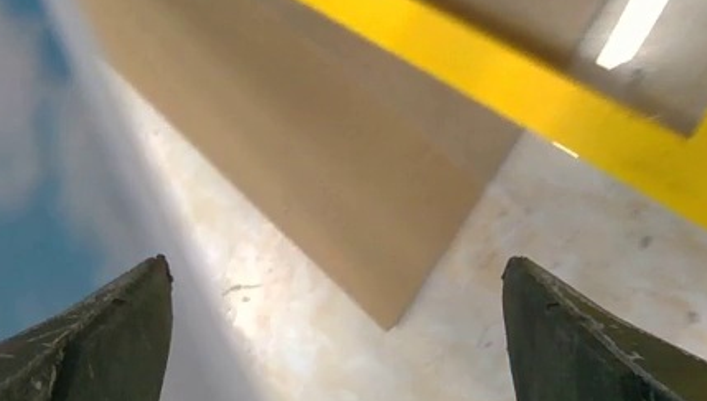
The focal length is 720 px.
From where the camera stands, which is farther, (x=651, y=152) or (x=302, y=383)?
(x=302, y=383)

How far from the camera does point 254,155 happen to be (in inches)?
13.51

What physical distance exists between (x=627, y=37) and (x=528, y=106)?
0.128ft

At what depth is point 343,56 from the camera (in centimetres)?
29.6

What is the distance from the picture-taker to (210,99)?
13.87 inches

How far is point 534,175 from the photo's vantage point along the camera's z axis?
0.862ft

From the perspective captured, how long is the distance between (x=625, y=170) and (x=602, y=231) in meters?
0.040

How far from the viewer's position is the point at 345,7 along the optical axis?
10.43 inches

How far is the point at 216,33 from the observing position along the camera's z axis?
33.7 centimetres

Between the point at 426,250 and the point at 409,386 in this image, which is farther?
the point at 409,386

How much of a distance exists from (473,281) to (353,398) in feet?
0.330

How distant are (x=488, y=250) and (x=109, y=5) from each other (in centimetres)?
24.3

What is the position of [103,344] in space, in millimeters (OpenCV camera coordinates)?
(-37, 21, 105)

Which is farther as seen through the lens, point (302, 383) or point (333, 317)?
point (302, 383)

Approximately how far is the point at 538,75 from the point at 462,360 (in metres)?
0.134

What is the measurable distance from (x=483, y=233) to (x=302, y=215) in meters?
0.092

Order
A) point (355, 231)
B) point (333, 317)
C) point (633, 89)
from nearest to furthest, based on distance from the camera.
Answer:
point (633, 89)
point (355, 231)
point (333, 317)

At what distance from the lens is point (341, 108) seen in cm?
30.3

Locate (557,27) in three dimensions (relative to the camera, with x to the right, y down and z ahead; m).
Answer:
(0.070, -0.059, 0.241)

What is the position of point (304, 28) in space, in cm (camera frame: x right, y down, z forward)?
(-2.1, -7.4, 30.4)

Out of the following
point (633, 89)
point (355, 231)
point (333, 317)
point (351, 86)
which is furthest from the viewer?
point (333, 317)

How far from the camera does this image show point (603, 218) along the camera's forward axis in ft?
0.824

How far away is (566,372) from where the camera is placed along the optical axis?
10.6 cm
